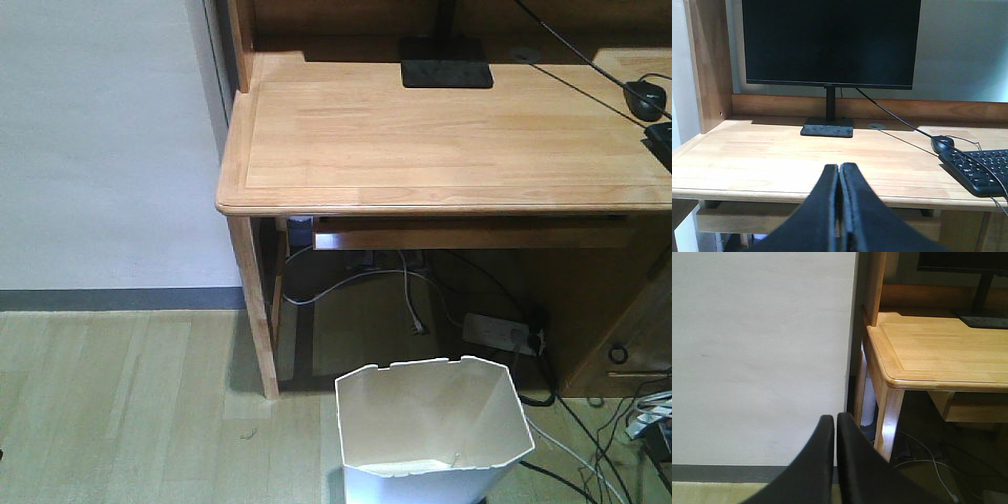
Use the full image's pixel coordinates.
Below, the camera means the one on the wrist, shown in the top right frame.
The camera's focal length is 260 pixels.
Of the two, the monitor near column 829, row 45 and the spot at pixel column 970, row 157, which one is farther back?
the monitor near column 829, row 45
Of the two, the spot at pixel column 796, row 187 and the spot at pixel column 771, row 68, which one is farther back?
the spot at pixel column 771, row 68
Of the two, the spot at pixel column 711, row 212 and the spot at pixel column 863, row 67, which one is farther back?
the spot at pixel column 863, row 67
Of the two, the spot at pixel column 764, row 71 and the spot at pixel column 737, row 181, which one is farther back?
the spot at pixel column 764, row 71
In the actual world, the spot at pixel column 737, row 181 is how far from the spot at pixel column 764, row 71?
15.5 inches
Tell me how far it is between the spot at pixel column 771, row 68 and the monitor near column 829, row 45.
8.0 inches
